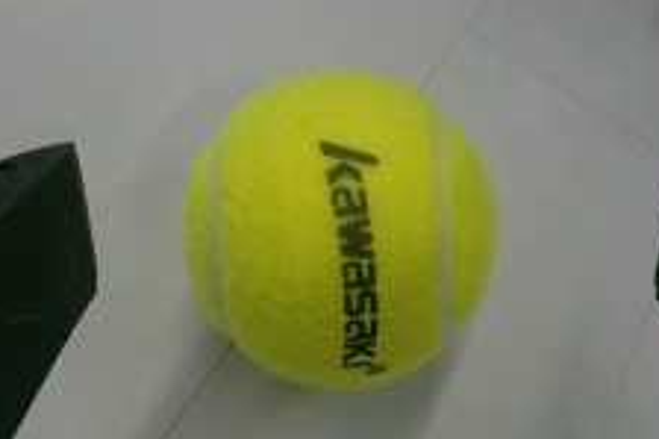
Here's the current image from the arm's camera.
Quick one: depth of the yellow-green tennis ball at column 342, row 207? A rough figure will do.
The yellow-green tennis ball at column 342, row 207 sits about 11 cm away.
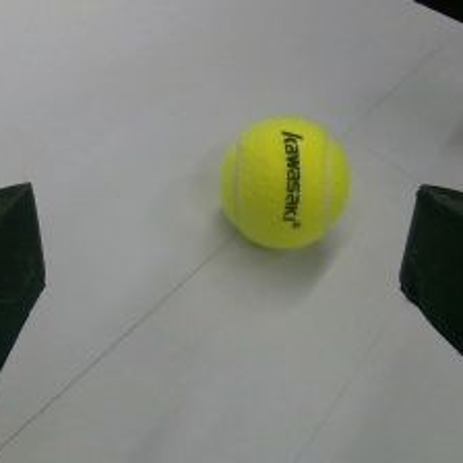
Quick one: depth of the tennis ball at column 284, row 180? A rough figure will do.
The tennis ball at column 284, row 180 sits about 20 cm away.
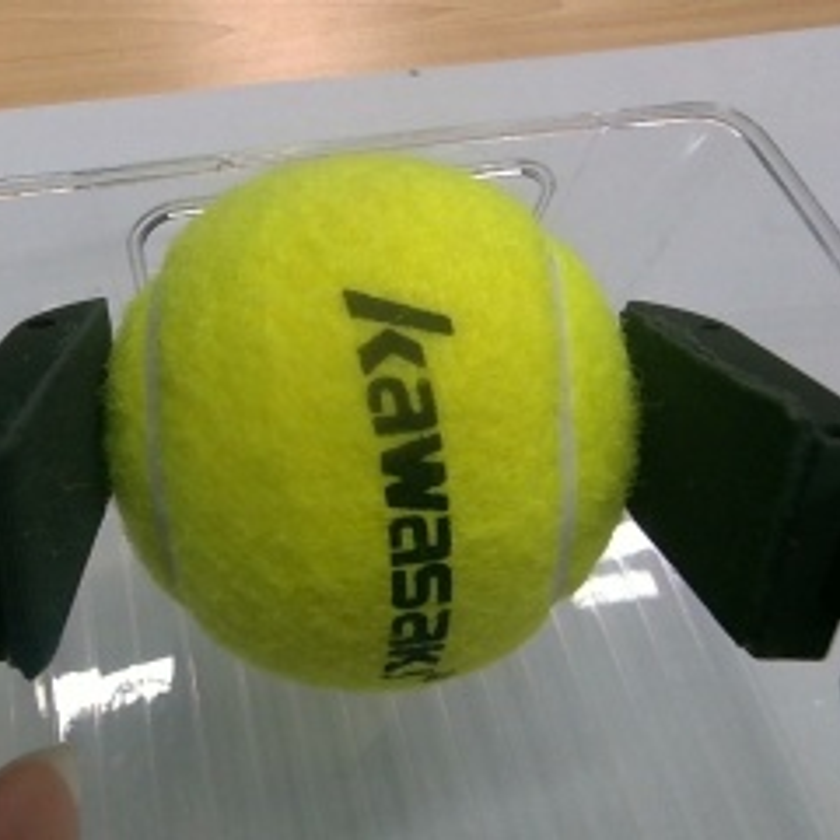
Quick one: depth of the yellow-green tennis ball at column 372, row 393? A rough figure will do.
The yellow-green tennis ball at column 372, row 393 sits about 6 cm away.
